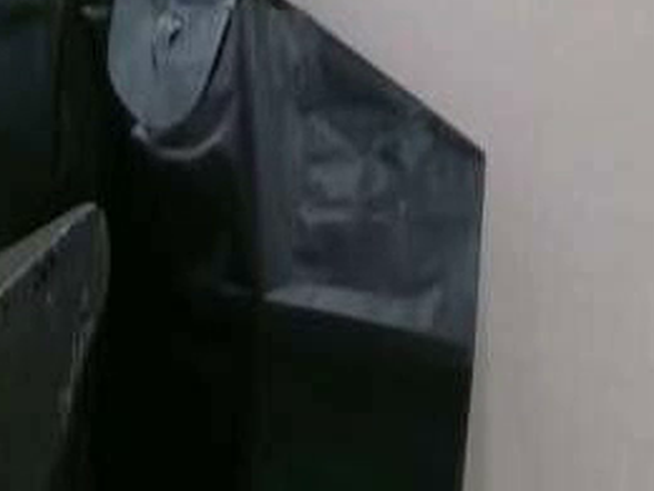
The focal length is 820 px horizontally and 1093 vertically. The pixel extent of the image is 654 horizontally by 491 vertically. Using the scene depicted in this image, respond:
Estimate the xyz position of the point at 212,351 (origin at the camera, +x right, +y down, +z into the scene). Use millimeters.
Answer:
(-53, 37, 390)

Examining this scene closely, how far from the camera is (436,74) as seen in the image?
0.414 metres

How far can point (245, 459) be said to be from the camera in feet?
1.272

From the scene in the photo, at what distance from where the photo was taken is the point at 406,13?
0.416 m

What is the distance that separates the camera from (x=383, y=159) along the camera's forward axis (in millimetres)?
382

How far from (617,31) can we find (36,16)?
0.278m

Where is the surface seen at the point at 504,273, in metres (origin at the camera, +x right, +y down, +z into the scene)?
(0.090, 0.010, 0.412)

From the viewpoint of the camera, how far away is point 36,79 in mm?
391

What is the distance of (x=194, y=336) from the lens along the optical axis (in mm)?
393

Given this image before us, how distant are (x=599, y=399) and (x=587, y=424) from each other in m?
0.011

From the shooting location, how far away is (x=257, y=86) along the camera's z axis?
0.376 m

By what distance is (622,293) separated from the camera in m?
0.401

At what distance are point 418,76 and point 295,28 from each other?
0.071 metres

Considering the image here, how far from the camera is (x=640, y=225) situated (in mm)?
398

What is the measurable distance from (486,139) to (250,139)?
4.75 inches

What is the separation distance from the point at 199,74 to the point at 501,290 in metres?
0.169

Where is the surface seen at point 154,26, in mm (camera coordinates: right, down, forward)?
(-80, -77, 385)

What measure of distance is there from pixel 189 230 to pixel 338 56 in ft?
0.303
